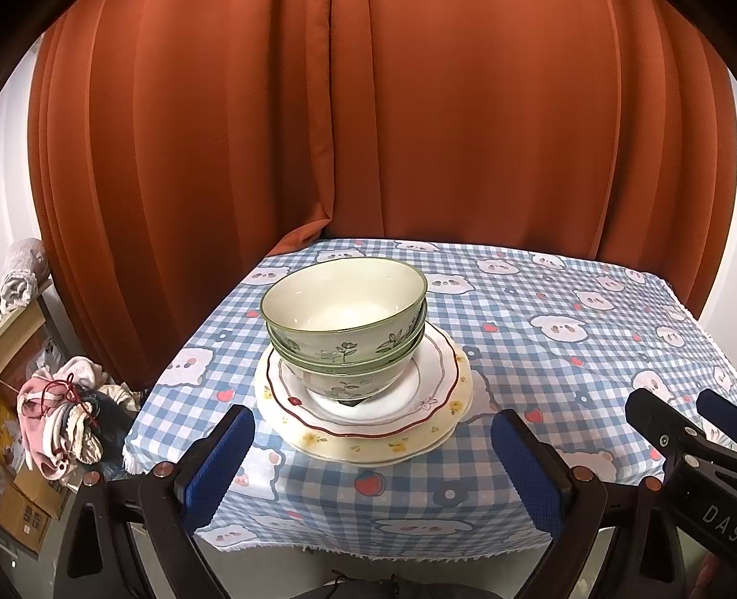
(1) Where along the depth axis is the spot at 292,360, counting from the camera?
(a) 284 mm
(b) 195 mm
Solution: b
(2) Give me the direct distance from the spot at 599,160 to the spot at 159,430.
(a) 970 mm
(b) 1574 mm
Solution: a
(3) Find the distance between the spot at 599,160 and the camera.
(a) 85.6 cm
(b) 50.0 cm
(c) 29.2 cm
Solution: b
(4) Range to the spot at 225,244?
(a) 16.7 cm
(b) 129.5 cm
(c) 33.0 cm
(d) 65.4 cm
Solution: d
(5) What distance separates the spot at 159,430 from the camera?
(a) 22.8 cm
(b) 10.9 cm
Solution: a
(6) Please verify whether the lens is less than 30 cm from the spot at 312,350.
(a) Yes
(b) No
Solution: a
